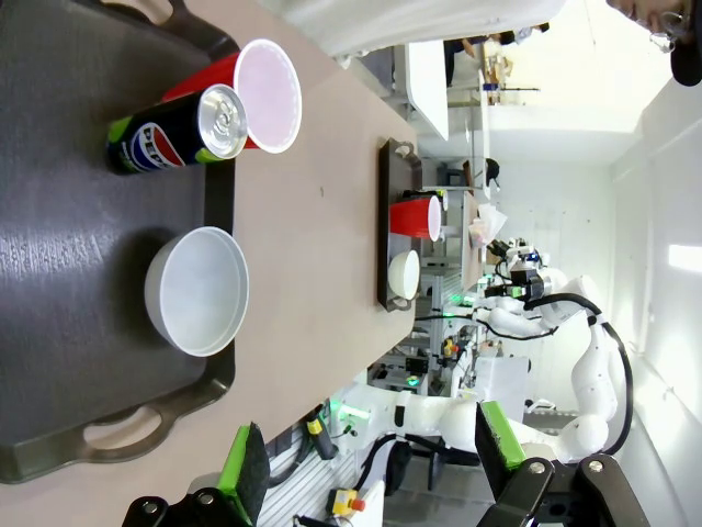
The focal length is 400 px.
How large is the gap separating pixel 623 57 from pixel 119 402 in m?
4.433

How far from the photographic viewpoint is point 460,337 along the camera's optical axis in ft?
9.315

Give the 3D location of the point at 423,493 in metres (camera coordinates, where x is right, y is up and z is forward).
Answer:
(0.664, -2.028, 3.176)

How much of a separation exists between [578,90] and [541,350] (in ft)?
9.258

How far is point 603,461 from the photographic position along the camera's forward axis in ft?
0.285

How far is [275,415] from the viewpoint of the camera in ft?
1.741

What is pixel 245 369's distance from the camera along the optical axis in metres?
0.466

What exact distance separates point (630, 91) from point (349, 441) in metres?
3.963

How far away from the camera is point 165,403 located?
338 millimetres

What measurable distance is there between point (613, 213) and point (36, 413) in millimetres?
4836

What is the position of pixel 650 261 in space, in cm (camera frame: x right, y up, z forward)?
(269.9, 6.9, 285.9)

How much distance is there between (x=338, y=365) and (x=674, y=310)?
9.915 ft

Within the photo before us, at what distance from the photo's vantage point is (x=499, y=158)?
436.3 cm

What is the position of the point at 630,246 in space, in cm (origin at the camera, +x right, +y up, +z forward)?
(284.3, 23.5, 334.9)

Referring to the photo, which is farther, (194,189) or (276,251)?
(276,251)

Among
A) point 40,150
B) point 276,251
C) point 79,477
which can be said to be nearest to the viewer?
point 40,150

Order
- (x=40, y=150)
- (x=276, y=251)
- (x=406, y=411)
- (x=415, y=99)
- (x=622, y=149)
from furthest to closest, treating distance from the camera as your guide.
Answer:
(x=622, y=149) > (x=415, y=99) > (x=406, y=411) > (x=276, y=251) > (x=40, y=150)

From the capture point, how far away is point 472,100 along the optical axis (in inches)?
145.49

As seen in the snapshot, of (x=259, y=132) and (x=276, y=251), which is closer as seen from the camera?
(x=259, y=132)

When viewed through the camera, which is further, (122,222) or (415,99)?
(415,99)

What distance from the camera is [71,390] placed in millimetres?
250

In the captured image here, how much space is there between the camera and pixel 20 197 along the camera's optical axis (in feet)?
0.677

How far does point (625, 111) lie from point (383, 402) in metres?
3.809
